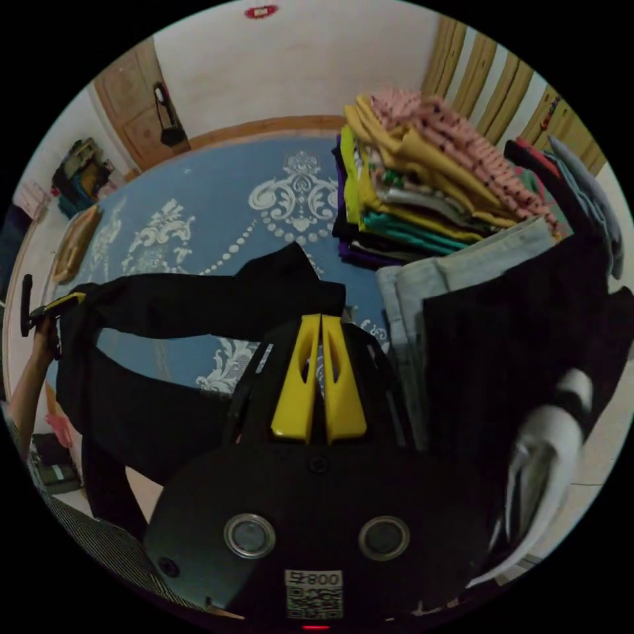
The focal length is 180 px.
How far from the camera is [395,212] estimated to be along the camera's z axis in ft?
0.590

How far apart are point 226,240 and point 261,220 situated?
8.4 centimetres

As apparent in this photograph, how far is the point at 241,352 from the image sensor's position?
0.939ft

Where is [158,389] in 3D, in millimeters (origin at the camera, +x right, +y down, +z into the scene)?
(-311, 127, 262)

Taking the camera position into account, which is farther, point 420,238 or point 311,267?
point 311,267

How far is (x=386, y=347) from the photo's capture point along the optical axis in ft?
0.962

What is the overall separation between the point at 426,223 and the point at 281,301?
9.38 inches

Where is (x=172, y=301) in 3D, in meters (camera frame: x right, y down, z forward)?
(-0.287, -0.042, 0.290)

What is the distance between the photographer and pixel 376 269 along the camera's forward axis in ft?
1.061

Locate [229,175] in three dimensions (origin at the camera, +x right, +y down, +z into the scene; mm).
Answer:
(-253, -415, 383)

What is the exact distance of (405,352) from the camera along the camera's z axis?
5.82 inches

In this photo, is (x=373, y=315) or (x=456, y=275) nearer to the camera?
(x=456, y=275)

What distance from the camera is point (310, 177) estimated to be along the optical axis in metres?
0.380

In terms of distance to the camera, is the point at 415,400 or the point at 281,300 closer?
the point at 415,400

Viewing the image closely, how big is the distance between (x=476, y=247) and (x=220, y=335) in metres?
0.393

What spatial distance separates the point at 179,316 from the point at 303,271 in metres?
0.249

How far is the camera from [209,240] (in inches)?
13.31

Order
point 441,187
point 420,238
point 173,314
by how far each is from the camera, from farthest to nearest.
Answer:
1. point 173,314
2. point 420,238
3. point 441,187

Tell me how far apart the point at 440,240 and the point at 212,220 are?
0.455 m

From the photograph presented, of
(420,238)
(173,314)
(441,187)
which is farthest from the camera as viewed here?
(173,314)

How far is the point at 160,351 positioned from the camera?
281 millimetres

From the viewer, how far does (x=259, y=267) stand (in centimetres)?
31.1

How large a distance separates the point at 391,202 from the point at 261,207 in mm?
309
